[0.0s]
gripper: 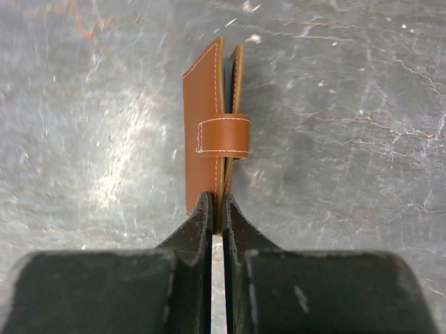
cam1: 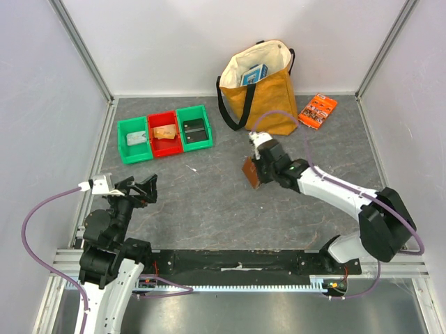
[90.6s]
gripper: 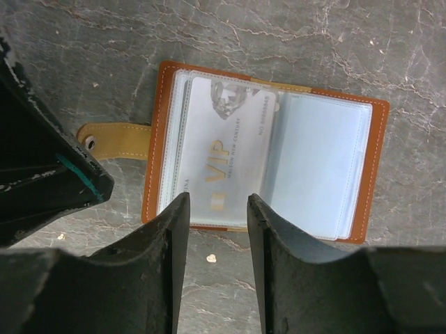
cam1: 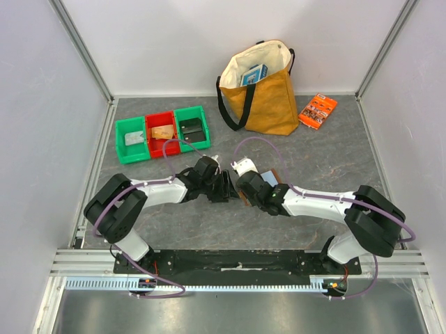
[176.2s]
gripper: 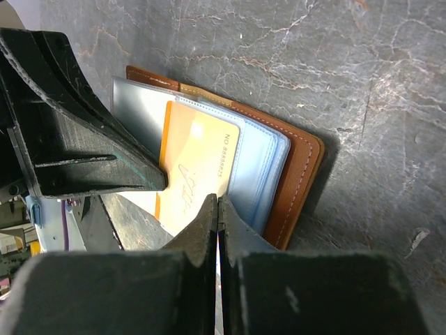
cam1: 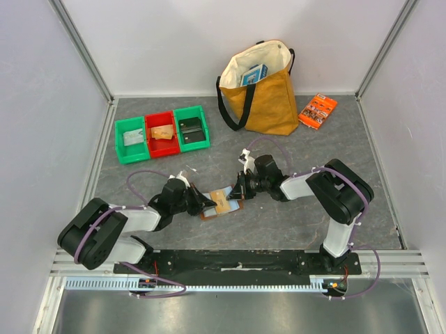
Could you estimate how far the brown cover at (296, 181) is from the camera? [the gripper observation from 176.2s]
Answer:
Roughly 11.9 centimeters.
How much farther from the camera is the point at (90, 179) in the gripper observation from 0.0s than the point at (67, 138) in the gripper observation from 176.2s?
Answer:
6.3 centimeters.
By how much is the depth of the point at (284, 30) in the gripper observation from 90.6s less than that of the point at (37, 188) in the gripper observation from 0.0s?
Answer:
5.3 centimeters.
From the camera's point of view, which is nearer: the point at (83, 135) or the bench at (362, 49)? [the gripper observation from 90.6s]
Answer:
The point at (83, 135).
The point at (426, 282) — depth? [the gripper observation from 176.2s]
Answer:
Roughly 9.1 centimeters.
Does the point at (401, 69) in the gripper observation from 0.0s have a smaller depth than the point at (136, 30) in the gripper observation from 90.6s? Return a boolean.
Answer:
False
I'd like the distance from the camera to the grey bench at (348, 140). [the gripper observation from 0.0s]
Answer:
Roughly 22.8 centimeters.
